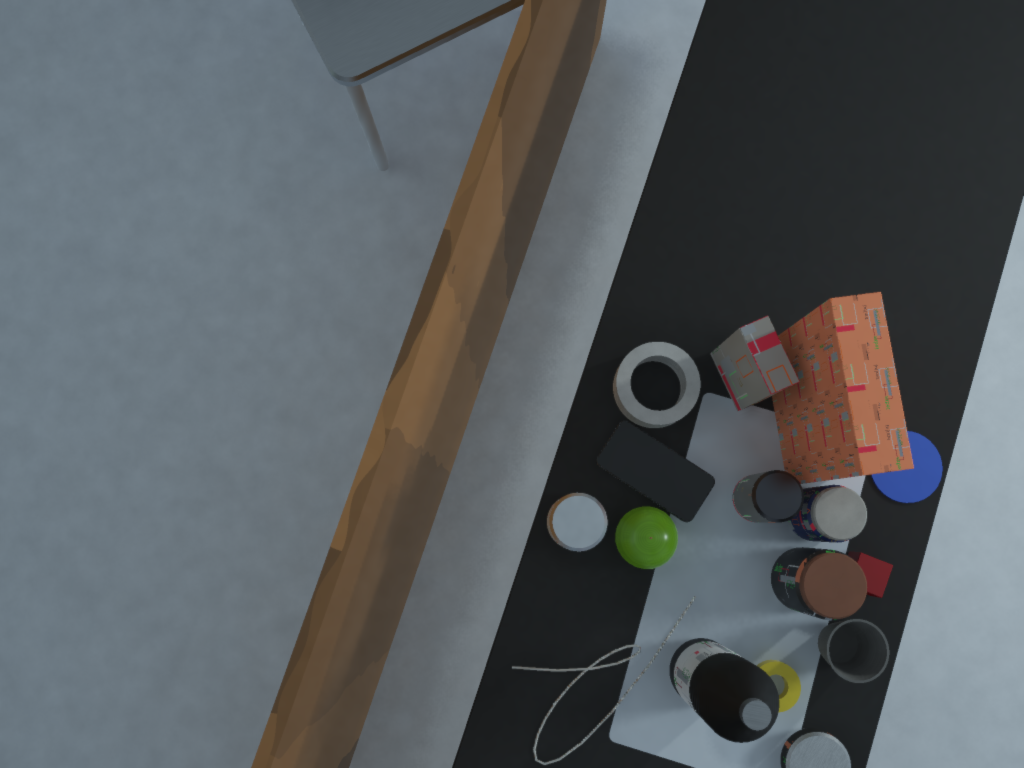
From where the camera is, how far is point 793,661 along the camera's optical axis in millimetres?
1344

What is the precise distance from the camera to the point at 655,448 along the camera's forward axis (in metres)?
1.376

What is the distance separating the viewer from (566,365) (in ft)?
7.015

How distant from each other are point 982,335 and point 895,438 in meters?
0.426

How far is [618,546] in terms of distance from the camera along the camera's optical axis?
1.320 metres

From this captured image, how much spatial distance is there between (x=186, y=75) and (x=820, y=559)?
175.7cm

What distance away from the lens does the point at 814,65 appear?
1.462 m

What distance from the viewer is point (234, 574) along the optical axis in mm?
2080

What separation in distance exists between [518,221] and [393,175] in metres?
0.536

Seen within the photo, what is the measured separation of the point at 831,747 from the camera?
1.294 metres

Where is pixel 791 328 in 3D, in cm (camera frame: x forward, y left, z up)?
(126.1, -35.5, 7.0)

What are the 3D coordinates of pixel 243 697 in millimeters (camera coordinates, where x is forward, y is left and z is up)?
(2045, 553, -645)

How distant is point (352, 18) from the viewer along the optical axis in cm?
176.1

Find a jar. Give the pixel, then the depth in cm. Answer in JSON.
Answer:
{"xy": [819, 582], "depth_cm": 121.6}

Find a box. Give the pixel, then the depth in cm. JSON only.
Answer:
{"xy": [754, 364], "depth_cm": 122.1}

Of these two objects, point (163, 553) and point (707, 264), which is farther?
point (163, 553)

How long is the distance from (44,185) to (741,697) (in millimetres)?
1879

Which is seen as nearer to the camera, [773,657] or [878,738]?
[773,657]

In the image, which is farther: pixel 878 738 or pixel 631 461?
pixel 878 738
